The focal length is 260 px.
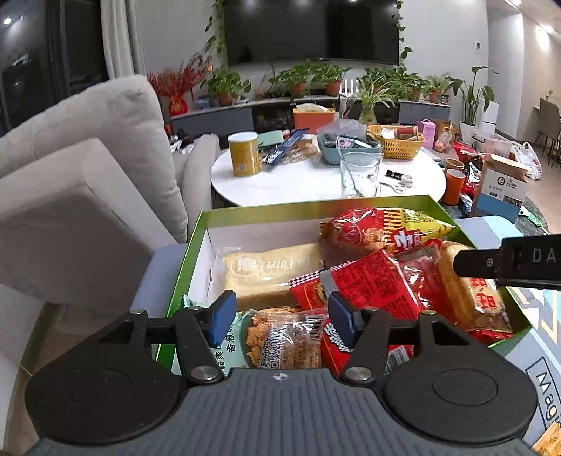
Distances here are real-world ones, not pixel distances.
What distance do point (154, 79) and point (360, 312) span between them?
237.0 cm

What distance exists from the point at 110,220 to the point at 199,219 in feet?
0.395

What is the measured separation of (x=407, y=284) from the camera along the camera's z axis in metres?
0.168

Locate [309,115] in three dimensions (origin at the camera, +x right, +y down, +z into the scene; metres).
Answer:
(0.120, -0.487, 0.993)

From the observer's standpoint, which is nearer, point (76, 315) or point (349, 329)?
point (349, 329)

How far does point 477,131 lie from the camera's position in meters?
2.016

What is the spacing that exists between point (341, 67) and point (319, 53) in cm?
24.1

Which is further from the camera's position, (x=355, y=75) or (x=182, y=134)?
(x=355, y=75)

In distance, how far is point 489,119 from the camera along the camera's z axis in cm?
206.3

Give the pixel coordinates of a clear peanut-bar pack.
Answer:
(284, 338)

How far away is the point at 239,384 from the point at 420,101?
273.9 cm

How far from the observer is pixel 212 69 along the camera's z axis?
1844mm

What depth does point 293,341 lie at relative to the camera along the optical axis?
0.491 ft

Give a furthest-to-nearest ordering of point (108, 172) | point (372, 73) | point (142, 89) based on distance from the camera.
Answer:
point (372, 73) → point (142, 89) → point (108, 172)

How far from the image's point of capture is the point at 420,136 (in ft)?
2.559

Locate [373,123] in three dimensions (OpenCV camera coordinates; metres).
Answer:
(0.390, -0.466, 0.984)

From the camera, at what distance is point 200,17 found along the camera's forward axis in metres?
1.566

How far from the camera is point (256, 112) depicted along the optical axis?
2008 millimetres
